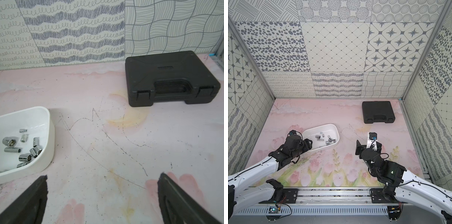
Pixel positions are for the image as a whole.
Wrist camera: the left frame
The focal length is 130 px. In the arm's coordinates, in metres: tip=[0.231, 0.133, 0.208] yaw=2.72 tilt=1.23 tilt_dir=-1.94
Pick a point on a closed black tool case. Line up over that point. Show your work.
Closed black tool case: pixel (170, 77)
Spot straight below the gripper: (116, 216)
Gap right in the picture ≈ 0.180 m
Gap up in the picture ≈ 0.286 m
Picture right, in the arm's axes = (cos(yaw), sin(yaw)) = (cos(2.72), sin(2.72)) = (-0.912, 0.409)
Picture up, in the arm's axes = (-sin(yaw), cos(yaw)) = (-0.409, -0.912)
Move = gap right × picture right + gap up × picture up = 0.180 × (-0.912, 0.409) + 0.286 × (-0.409, -0.912) = (-0.281, -0.187) m
New position = tip + move = (0.231, 0.133) + (-0.281, -0.187) = (-0.050, -0.054) m
Length of the move = √((-0.281)² + (-0.187)²) = 0.338 m
Lined up already (within 0.02 m)? 0.338 ≥ 0.02, so no
